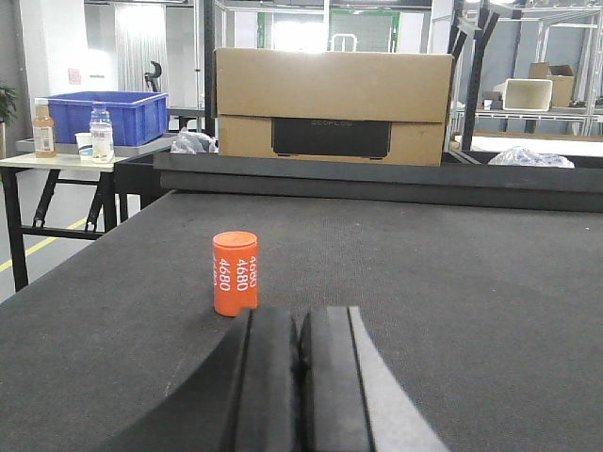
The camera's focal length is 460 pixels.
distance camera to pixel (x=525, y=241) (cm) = 73
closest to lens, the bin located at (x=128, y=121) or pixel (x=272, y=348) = pixel (x=272, y=348)
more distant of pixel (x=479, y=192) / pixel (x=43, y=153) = pixel (x=43, y=153)
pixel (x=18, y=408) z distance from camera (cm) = 34
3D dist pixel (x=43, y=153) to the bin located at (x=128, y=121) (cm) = 34
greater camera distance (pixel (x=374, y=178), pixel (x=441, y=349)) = pixel (x=374, y=178)
